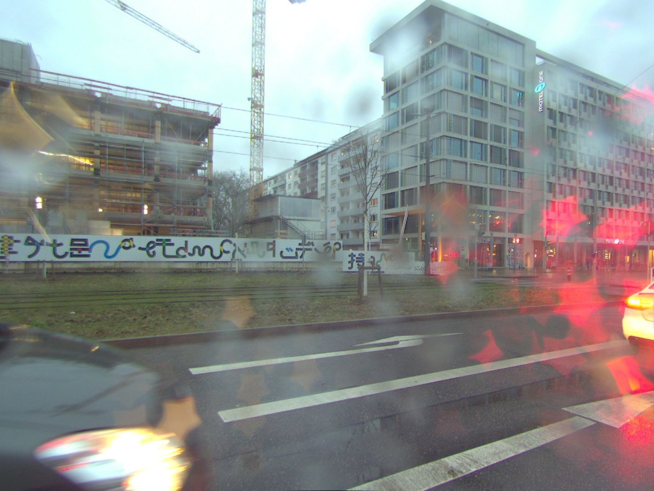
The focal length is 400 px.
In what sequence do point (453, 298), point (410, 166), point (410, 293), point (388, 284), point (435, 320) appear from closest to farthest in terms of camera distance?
1. point (435, 320)
2. point (453, 298)
3. point (410, 293)
4. point (388, 284)
5. point (410, 166)

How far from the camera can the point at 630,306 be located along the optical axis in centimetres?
559

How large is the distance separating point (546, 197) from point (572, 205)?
8.14 meters

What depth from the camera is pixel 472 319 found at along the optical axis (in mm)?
8864

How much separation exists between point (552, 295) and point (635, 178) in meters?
84.0

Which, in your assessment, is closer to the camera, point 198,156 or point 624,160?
point 198,156

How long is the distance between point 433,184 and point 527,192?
736 inches

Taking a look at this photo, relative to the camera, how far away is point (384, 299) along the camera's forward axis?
11.6 metres

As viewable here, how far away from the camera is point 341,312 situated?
28.1ft

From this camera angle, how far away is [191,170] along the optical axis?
170ft

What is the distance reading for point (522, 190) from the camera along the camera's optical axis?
63256 mm

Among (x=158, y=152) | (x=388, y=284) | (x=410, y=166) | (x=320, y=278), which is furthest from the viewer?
(x=410, y=166)

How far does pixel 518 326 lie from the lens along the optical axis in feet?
26.1

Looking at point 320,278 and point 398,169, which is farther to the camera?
point 398,169

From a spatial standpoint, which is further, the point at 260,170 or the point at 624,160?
the point at 624,160

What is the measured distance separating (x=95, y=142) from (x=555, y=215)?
210ft

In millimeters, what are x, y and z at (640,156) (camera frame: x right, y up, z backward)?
(61670, 16749, -78122)

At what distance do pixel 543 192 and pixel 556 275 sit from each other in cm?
4405

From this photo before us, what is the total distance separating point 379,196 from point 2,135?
178 feet

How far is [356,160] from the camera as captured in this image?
38.8 feet

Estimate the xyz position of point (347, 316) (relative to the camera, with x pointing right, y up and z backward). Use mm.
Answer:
(424, -1371, -8093)

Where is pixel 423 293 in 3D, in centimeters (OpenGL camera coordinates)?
(333, -161, -1383)

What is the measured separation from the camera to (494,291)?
1467cm
